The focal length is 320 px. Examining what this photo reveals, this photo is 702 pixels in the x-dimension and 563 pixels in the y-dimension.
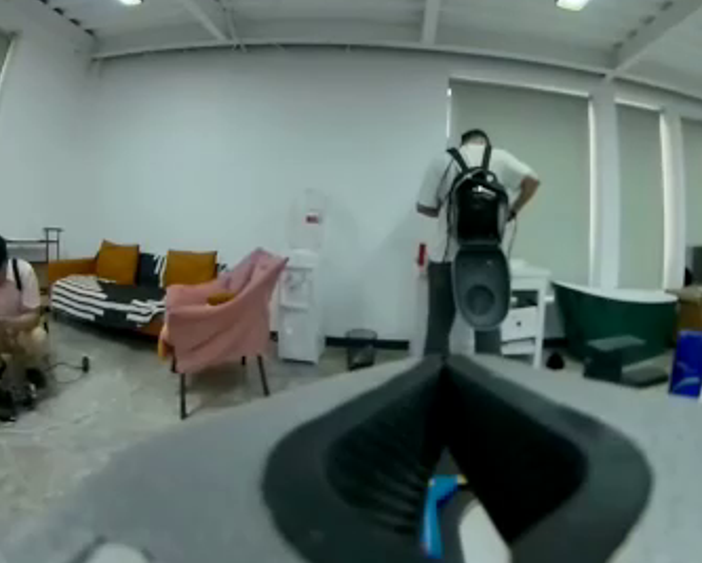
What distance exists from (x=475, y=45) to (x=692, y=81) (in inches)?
102.92

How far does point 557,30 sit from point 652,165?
187.8 cm

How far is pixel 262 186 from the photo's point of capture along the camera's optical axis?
2.79 m

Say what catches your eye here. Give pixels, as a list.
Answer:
- blue handle (433, 515)

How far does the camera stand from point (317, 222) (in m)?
2.48

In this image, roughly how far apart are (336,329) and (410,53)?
2619mm

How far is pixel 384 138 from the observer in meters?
2.58

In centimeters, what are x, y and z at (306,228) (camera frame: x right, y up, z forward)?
(-34.6, 39.5, 247.3)

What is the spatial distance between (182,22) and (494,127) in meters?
3.28

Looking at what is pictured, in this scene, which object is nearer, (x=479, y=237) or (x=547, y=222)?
(x=479, y=237)

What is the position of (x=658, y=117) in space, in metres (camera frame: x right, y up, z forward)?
(3.382, 1.695, 2.150)

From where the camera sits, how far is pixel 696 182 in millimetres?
2173

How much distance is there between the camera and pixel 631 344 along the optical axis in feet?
1.16

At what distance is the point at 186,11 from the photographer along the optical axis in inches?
89.01

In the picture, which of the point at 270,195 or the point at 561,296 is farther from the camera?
the point at 270,195

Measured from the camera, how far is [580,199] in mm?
2506

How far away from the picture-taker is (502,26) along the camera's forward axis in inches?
75.67

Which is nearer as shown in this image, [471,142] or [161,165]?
[471,142]
